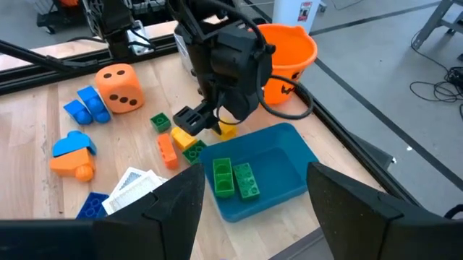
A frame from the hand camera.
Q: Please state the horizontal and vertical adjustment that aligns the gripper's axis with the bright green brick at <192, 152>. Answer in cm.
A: You'd move 9 cm to the left and 14 cm down.
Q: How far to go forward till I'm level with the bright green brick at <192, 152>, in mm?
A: Approximately 311 mm.
